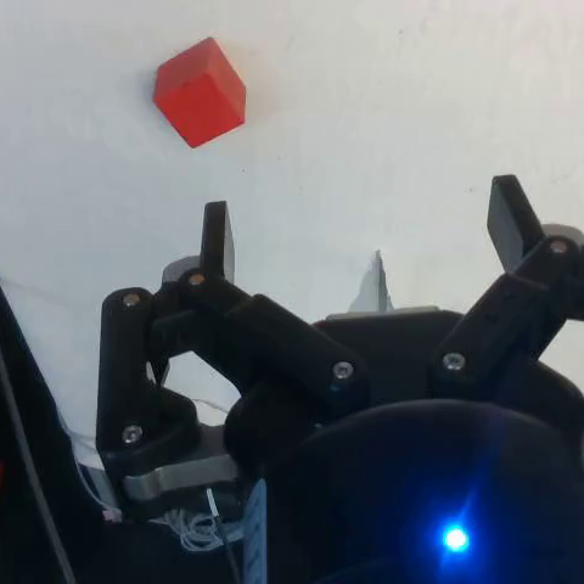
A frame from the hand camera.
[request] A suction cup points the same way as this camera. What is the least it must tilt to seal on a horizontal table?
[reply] Roughly 45 degrees
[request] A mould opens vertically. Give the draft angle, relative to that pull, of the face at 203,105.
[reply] Roughly 88 degrees
